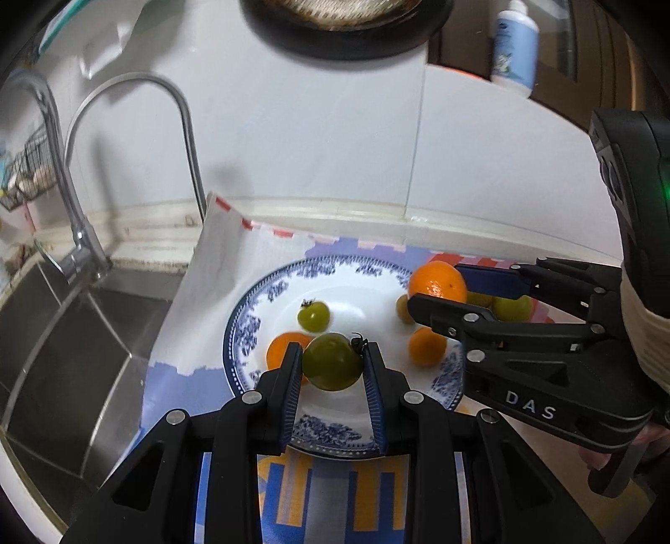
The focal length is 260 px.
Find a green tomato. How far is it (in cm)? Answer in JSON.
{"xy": [331, 365], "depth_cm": 11.1}
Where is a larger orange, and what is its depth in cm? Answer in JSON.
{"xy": [436, 278], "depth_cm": 14.8}
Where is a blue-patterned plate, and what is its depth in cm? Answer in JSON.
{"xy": [359, 288], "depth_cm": 27.5}
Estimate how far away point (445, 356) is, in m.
0.20
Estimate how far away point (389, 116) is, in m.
0.24
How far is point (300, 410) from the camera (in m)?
0.17
